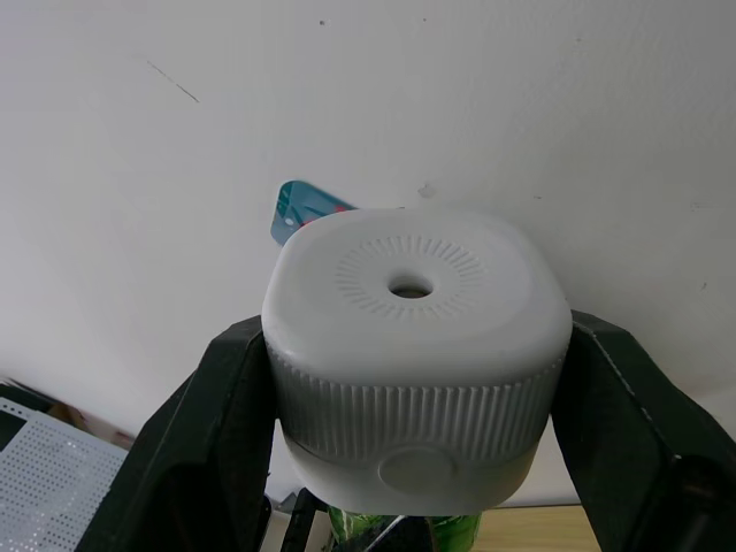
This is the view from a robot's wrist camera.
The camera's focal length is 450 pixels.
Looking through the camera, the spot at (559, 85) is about 11.6 centimetres away.
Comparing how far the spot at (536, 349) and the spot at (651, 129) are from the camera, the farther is the spot at (651, 129).
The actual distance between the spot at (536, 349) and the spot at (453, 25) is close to 8.9 centimetres.
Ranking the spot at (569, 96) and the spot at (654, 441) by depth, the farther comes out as the spot at (569, 96).
